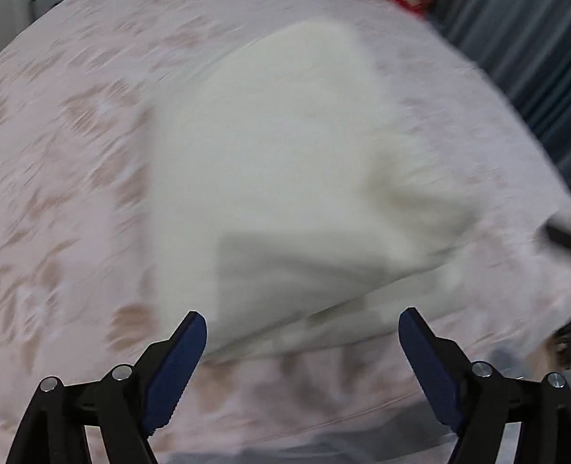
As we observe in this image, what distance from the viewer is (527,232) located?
39.3cm

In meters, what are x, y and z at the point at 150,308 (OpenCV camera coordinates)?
(-0.115, 0.065, 0.221)

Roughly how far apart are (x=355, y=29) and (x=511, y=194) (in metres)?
0.650

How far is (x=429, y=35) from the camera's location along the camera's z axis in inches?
38.93

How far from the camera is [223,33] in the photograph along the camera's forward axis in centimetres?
50.8

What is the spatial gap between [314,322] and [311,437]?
0.106m

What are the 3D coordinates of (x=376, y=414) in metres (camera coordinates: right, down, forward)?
(0.082, 0.170, 0.219)

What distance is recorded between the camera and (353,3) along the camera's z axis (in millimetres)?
948

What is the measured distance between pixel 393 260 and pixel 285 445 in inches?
7.16

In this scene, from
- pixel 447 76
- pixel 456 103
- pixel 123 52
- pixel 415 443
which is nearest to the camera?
pixel 415 443

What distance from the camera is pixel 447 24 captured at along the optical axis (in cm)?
140.3

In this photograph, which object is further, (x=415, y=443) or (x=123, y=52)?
(x=123, y=52)

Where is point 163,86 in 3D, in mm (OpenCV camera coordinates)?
(-191, -223, 377)

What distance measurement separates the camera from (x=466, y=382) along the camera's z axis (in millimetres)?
61

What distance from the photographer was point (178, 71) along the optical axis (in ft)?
1.326

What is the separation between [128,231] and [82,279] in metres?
0.067

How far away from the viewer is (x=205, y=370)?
209 mm

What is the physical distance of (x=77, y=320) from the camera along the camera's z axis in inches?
7.72

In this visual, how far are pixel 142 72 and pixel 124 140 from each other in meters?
0.178

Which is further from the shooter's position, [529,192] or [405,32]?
[405,32]

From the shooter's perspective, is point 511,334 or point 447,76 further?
point 447,76

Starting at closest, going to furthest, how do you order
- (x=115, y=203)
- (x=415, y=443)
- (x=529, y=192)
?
(x=415, y=443), (x=115, y=203), (x=529, y=192)

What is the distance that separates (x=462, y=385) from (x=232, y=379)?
7.60 inches
